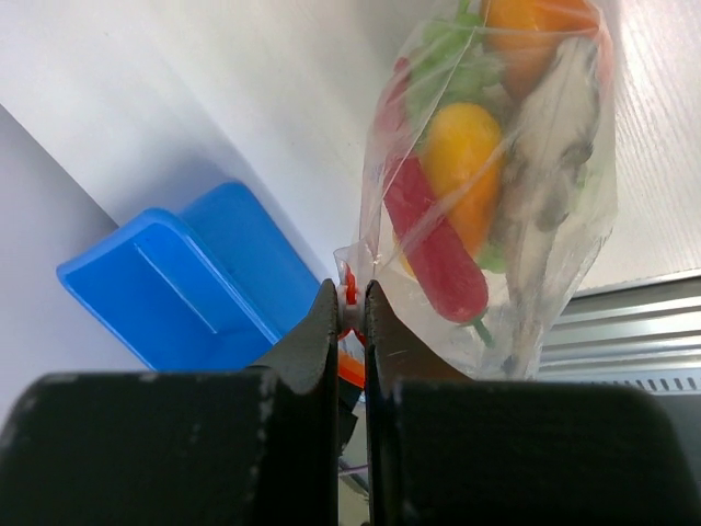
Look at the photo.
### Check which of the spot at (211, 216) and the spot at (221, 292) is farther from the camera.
The spot at (221, 292) is further.

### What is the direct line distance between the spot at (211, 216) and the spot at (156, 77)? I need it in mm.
~166 mm

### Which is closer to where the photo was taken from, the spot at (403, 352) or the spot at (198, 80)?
The spot at (403, 352) sits closer.

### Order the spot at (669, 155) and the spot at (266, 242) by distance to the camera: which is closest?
Looks like the spot at (669, 155).

